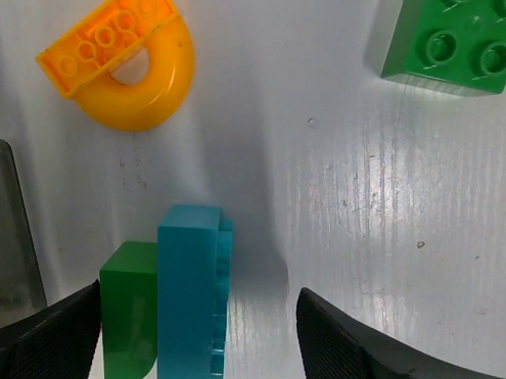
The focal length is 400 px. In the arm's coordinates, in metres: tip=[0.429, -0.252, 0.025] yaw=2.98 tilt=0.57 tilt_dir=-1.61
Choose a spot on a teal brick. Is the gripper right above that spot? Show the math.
Teal brick: pixel (189, 296)
Where the gripper would land: (197, 295)
Gap right in the picture ≈ 0.001 m
Gap up in the picture ≈ 0.008 m
Picture right, in the arm's axes = (cos(yaw), sin(yaw)) = (cos(2.98), sin(2.98)) = (-0.987, 0.161)
Picture up, in the arm's axes = (-sin(yaw), cos(yaw)) = (-0.161, -0.987)
Move = gap right · picture right + gap up · picture up = 0.001 · (-0.987, 0.161) + 0.008 · (-0.161, -0.987) = (-0.002, -0.008) m
New position = tip + move = (0.429, -0.252) + (-0.002, -0.008) = (0.427, -0.260) m
Distance to move = √((-0.002)² + (-0.008)²) = 0.008 m
Lined up (within 0.02 m)? 0.008 < 0.02, so yes
